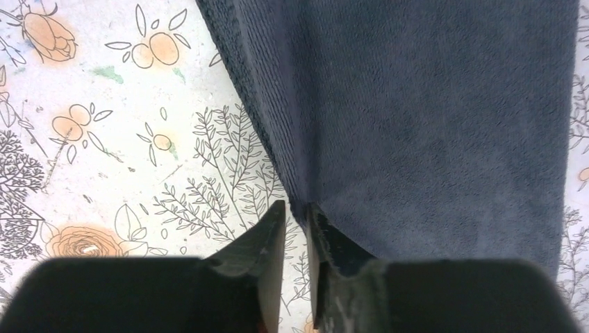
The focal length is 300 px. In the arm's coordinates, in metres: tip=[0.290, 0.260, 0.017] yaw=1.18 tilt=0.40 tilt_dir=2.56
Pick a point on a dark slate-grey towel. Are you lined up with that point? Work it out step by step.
Dark slate-grey towel: at (403, 93)
Going straight down, the gripper lands at: (294, 194)
Gap right in the picture ≈ 0.054 m
Gap up in the picture ≈ 0.049 m
Picture right, in the arm's axes = (cos(yaw), sin(yaw)) = (cos(1.18), sin(1.18)) = (0.381, 0.925)
Picture up, in the arm's axes = (-sin(yaw), cos(yaw)) = (-0.925, 0.381)
Move = gap right · picture right + gap up · picture up = 0.054 · (0.381, 0.925) + 0.049 · (-0.925, 0.381) = (-0.025, 0.069) m
Goal = tip + move = (0.290, 0.260) + (-0.025, 0.069) = (0.265, 0.329) m
Length of the move = √((-0.025)² + 0.069²) = 0.073 m
Lined up (within 0.02 m)? 0.073 ≥ 0.02, so no
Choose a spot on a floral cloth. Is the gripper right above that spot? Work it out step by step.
Floral cloth: at (137, 175)
Going straight down, the gripper lands at: (294, 194)
Gap right in the picture ≈ -0.080 m
Gap up in the picture ≈ 0.013 m
Picture right, in the arm's axes = (cos(yaw), sin(yaw)) = (cos(1.18), sin(1.18)) = (0.381, 0.925)
Picture up, in the arm's axes = (-sin(yaw), cos(yaw)) = (-0.925, 0.381)
Move = gap right · picture right + gap up · picture up = -0.080 · (0.381, 0.925) + 0.013 · (-0.925, 0.381) = (-0.043, -0.069) m
Goal = tip + move = (0.290, 0.260) + (-0.043, -0.069) = (0.247, 0.191) m
Length of the move = √((-0.043)² + (-0.069)²) = 0.081 m
Lined up (within 0.02 m)? 0.081 ≥ 0.02, so no
